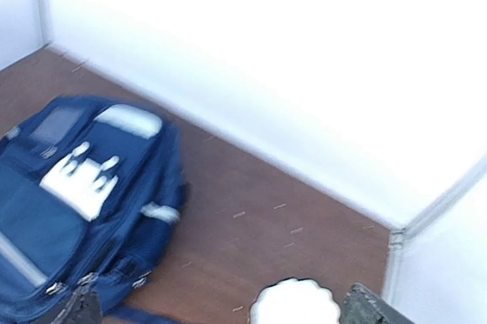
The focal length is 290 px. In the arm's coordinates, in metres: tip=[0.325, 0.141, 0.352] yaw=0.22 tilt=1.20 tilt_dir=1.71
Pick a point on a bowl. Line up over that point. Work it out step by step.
Bowl: at (295, 318)
Where the gripper would land: below the picture
Error right in the picture ≈ 0.176 m
Error up in the picture ≈ 0.061 m
Picture right, in the arm's axes = (cos(yaw), sin(yaw)) = (cos(0.22), sin(0.22)) = (0.976, 0.218)
Picture up, in the arm's axes = (-sin(yaw), cos(yaw)) = (-0.218, 0.976)
Move = error right × picture right + error up × picture up = 0.176 × (0.976, 0.218) + 0.061 × (-0.218, 0.976) = (0.158, 0.098) m
Goal = tip + move = (0.325, 0.141) + (0.158, 0.098) = (0.483, 0.239) m
Distance to move = √(0.158² + 0.098²) = 0.186 m
Lined up before the move (within 0.02 m)? 0.186 ≥ 0.02, so no
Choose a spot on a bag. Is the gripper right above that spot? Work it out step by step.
Bag: at (48, 204)
Where the gripper would land: below the picture
Error right in the picture ≈ -0.187 m
Error up in the picture ≈ 0.166 m
Picture right, in the arm's axes = (cos(yaw), sin(yaw)) = (cos(0.22), sin(0.22)) = (0.976, 0.218)
Picture up, in the arm's axes = (-sin(yaw), cos(yaw)) = (-0.218, 0.976)
Move = error right × picture right + error up × picture up = -0.187 × (0.976, 0.218) + 0.166 × (-0.218, 0.976) = (-0.219, 0.121) m
Goal = tip + move = (0.325, 0.141) + (-0.219, 0.121) = (0.106, 0.262) m
Distance to move = √((-0.219)² + 0.121²) = 0.250 m
Lined up (within 0.02 m)? 0.250 ≥ 0.02, so no
